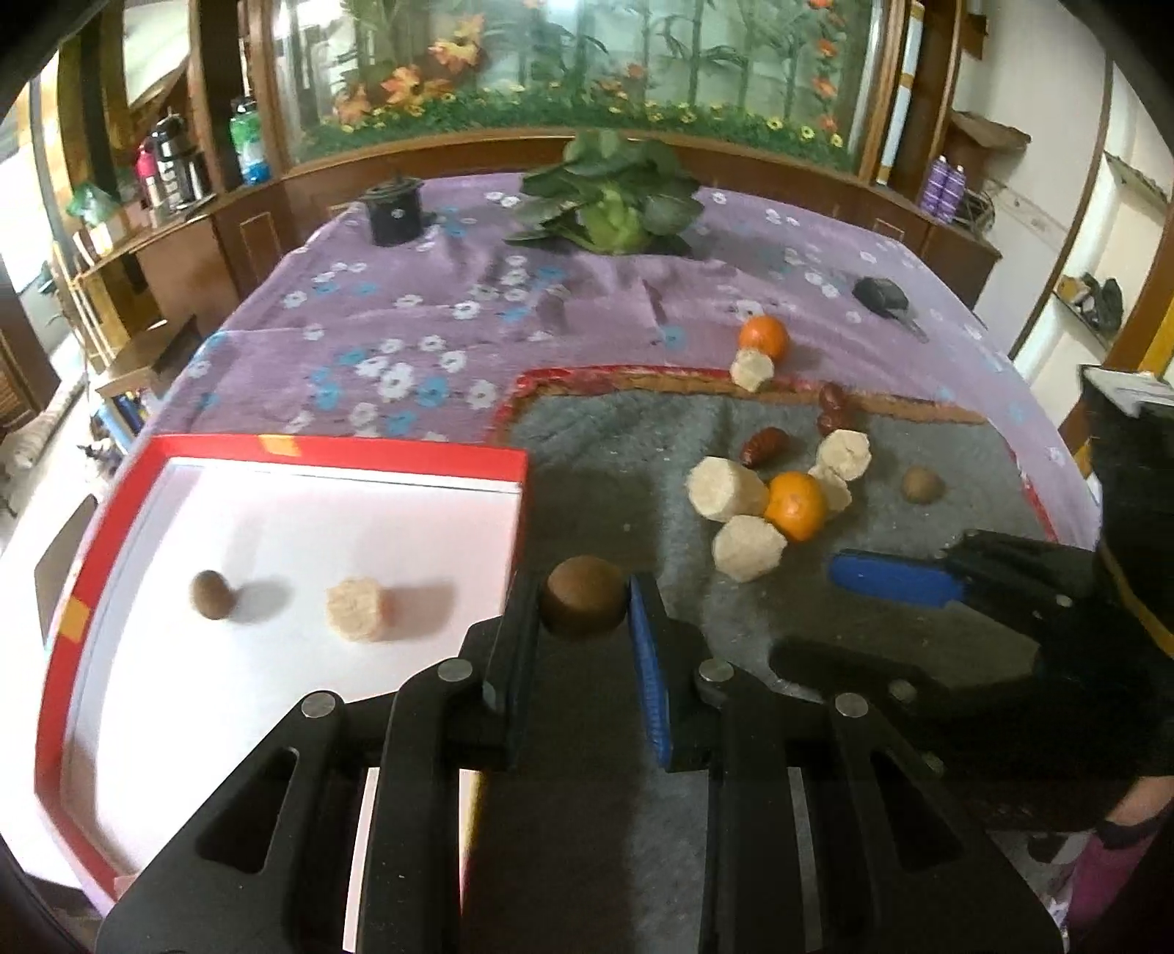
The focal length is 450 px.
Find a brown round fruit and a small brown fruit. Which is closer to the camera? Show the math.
Brown round fruit: pixel (584, 596), depth ~ 11.0 cm
Small brown fruit: pixel (211, 593), depth ~ 14.1 cm
Depths: 11.0 < 14.1
Closer: brown round fruit
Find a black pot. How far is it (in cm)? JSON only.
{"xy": [395, 213], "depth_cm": 37.1}
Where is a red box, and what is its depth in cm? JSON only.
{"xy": [523, 507], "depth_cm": 17.1}
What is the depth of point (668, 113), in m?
0.927
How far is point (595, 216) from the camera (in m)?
0.339
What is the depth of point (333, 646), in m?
0.152
